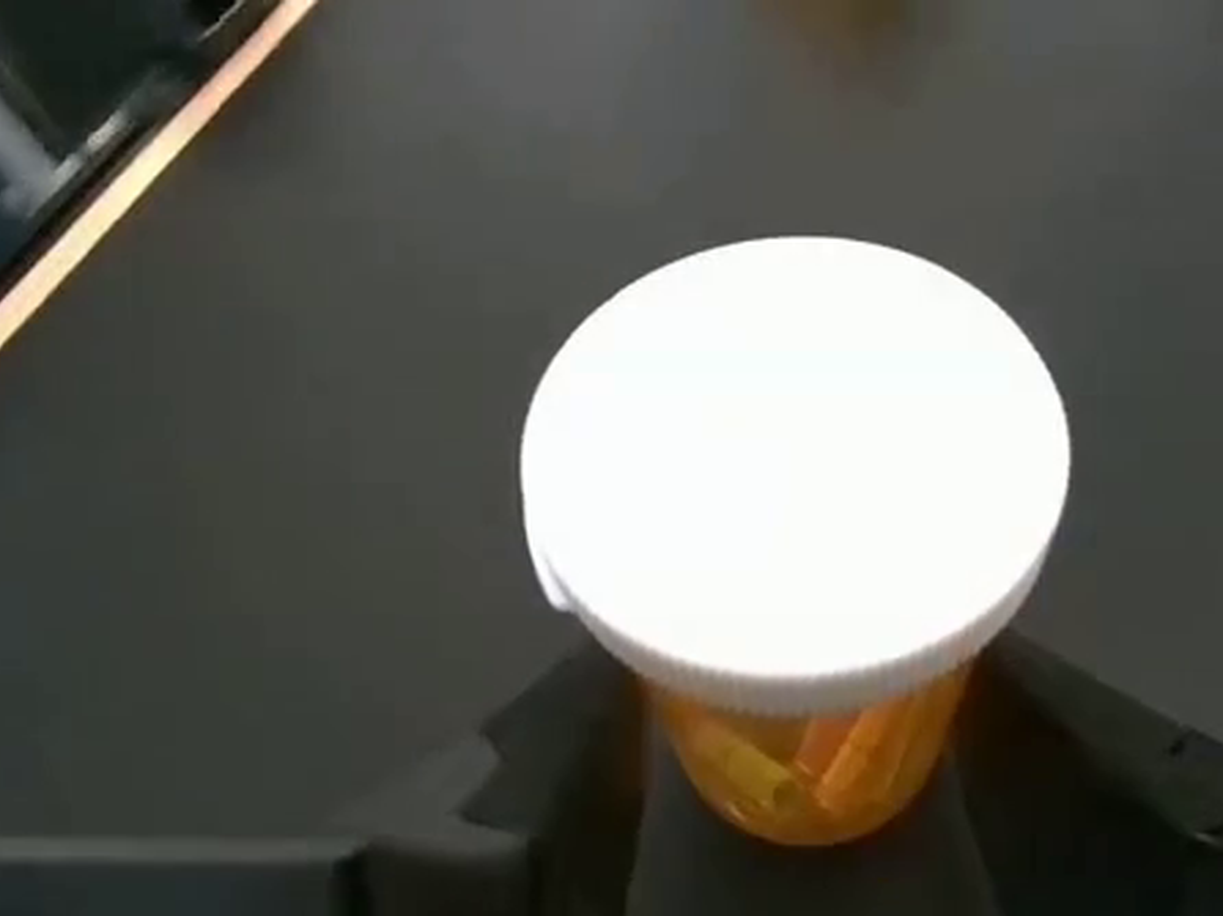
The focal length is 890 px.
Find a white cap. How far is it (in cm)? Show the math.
Location: (796, 448)
Endpoints: (522, 475), (1068, 475)
Apparent size = 1068 - 522 = 546 px
Actual size ≈ 4.5 cm
Distance from the camera = focal length × actual size / apparent size = 890 × 4.5 / 546 = 7.3 cm
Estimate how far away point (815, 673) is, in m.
0.065
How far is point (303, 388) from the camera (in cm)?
19.0
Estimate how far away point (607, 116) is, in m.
0.227
